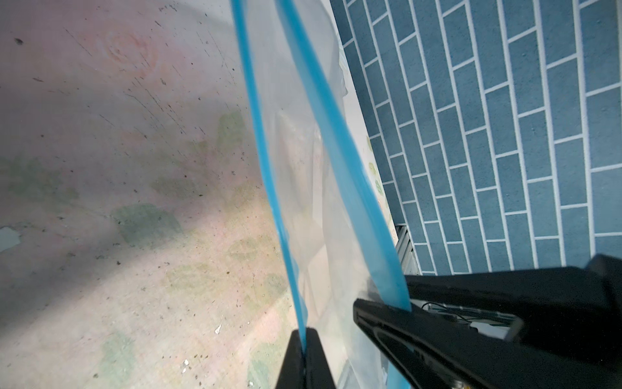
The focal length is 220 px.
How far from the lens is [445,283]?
0.10 m

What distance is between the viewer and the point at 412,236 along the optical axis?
2.090 ft

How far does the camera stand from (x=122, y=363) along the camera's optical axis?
140 mm

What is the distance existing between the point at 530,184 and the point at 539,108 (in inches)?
5.42

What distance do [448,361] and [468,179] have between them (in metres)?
0.56

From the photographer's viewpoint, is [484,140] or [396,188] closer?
[484,140]

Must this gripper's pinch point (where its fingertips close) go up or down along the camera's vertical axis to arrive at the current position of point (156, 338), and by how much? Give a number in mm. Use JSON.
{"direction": "down", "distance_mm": 33}

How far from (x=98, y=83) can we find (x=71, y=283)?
125 mm

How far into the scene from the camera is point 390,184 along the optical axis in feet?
2.01

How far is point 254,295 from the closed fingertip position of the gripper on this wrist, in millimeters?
138

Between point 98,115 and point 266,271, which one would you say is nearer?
point 98,115

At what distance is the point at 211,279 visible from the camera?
0.626ft

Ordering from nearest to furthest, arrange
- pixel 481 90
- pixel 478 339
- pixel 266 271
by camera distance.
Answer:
pixel 478 339
pixel 266 271
pixel 481 90

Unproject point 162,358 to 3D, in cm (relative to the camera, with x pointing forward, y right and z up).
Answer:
(15.6, -10.1, -9.8)

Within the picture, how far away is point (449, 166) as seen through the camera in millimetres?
514

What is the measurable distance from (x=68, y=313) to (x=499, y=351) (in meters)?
0.21

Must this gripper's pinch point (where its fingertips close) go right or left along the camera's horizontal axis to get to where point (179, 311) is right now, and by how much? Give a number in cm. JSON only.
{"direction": "left", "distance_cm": 9.5}

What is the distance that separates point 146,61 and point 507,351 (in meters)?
0.27

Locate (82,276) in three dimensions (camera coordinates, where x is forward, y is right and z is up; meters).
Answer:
(0.132, -0.134, -0.036)

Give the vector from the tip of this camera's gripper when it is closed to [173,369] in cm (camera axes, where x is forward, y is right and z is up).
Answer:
(6.6, -9.5, -5.7)

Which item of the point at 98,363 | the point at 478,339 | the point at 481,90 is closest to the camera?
the point at 478,339

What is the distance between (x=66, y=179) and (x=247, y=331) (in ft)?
0.57

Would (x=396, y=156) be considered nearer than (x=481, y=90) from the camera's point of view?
No

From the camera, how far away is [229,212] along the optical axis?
212mm

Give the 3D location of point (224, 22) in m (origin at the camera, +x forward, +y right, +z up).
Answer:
(0.239, -0.086, 0.195)

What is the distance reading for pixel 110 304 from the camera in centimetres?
14.0

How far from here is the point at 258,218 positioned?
0.779ft
